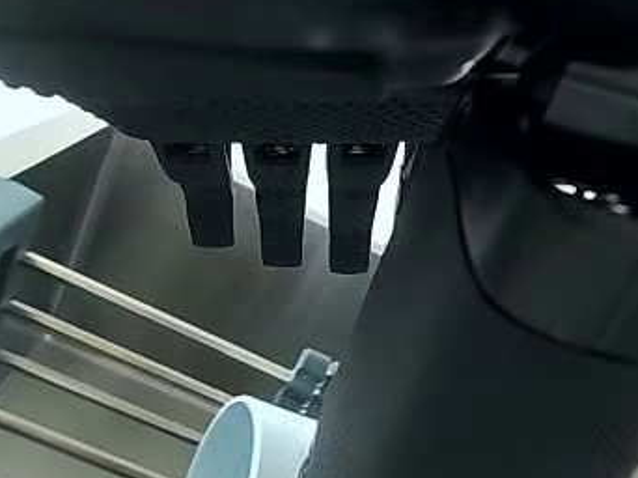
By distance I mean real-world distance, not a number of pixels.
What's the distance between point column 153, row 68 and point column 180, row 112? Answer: Looks like 14 millimeters.
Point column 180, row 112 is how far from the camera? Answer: Close to 77 millimeters.
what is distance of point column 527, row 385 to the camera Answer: It's 75 millimeters away.
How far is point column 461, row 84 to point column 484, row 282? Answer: 25 millimeters
